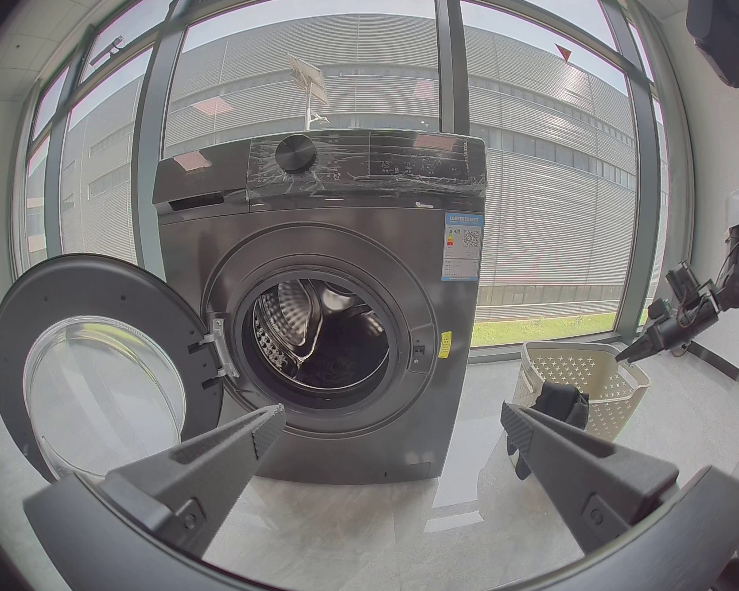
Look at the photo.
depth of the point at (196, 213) 13.0 in.
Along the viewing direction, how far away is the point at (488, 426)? 28.2 in.
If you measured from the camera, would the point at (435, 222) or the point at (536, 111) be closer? The point at (435, 222).
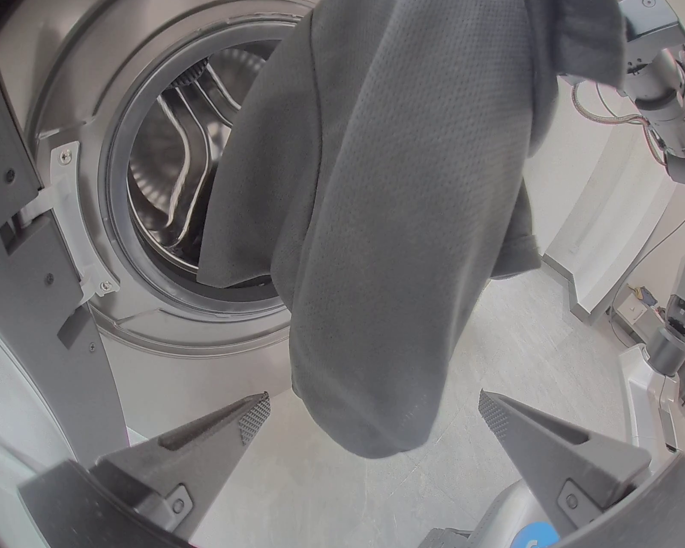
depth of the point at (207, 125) 13.2 in.
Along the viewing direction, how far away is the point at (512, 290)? 45.9 in.
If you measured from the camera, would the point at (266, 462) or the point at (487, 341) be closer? The point at (266, 462).
